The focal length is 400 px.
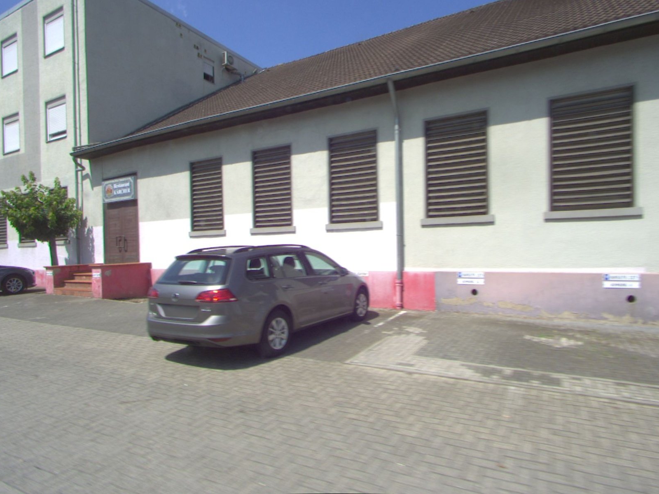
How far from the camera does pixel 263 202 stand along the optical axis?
1123cm

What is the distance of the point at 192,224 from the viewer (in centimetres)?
1243

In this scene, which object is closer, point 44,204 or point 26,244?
point 44,204

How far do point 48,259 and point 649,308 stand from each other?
63.9 ft

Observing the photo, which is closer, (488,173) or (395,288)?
(488,173)

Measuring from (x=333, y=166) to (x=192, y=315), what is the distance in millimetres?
5991

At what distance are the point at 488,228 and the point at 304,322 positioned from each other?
4.40 meters

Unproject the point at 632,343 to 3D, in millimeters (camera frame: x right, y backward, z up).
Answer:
(4426, -5823, -1356)

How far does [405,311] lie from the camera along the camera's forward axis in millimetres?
8813

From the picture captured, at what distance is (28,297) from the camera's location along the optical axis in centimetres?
1275

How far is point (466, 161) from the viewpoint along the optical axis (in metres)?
8.37

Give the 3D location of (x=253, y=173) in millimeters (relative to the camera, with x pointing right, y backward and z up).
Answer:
(-2085, -11221, 1948)

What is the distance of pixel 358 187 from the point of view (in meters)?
9.70

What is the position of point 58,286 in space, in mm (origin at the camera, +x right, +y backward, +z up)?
(-8878, -13371, -1244)

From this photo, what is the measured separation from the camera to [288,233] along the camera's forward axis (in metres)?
10.6

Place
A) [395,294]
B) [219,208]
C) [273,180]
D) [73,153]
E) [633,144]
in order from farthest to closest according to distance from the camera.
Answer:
[73,153]
[219,208]
[273,180]
[395,294]
[633,144]

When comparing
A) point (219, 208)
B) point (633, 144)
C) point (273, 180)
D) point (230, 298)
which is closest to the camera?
point (230, 298)

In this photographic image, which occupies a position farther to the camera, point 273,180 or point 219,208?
point 219,208

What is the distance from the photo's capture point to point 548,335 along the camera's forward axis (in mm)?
6458

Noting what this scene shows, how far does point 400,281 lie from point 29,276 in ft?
44.5

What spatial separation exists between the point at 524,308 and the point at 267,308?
5.22 metres

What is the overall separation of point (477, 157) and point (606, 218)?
2.59m

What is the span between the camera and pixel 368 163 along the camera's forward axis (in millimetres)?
9618
